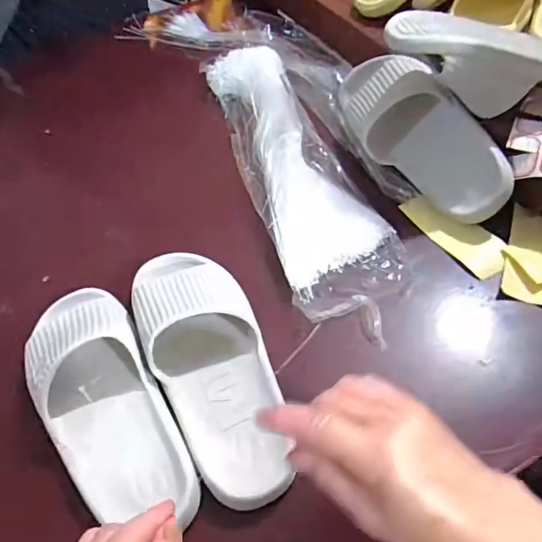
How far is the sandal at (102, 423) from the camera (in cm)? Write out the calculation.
Edge pixels: (80, 289), (184, 528)
Actual span: about 22.9 cm
Span in pixels = sqrt((184 - 80)^2 + (528 - 289)^2) = 261 px
Focal length: about 480 px
Depth = focal length * actual span / span in pixels = 480 * 22.9 / 261 = 42.1 cm
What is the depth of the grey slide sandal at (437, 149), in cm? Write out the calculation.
Edge pixels: (356, 66), (490, 218)
Actual span: about 24.4 cm
Span in pixels = sqrt((490 - 356)^2 + (218 - 66)^2) = 203 px
Depth = focal length * actual span / span in pixels = 480 * 24.4 / 203 = 57.7 cm
